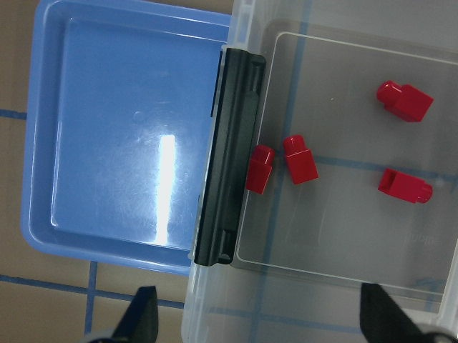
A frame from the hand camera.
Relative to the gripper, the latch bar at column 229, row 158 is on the left.
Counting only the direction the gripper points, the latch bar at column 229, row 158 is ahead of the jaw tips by 12 centimeters.
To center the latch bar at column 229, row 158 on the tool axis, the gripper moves 1 centimeter left and 6 centimeters up.
